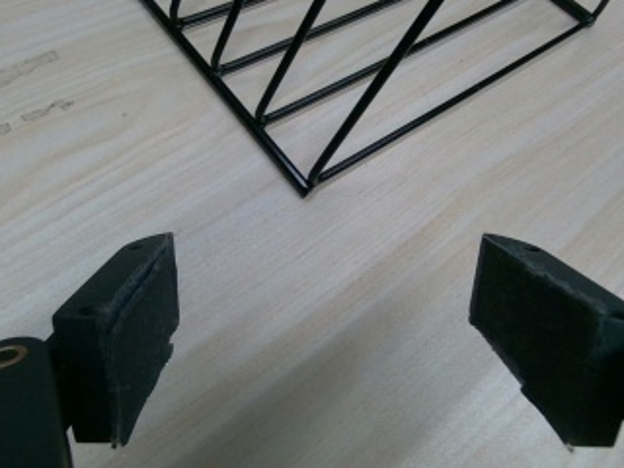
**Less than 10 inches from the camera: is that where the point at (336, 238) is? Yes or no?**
yes

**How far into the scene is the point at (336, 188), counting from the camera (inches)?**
approx. 6.4 inches

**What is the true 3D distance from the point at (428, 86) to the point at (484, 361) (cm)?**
approx. 12.0 centimeters

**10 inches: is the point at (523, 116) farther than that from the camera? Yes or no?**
no

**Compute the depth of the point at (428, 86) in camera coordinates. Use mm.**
approx. 193 millimeters

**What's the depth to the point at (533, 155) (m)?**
approx. 0.185 meters

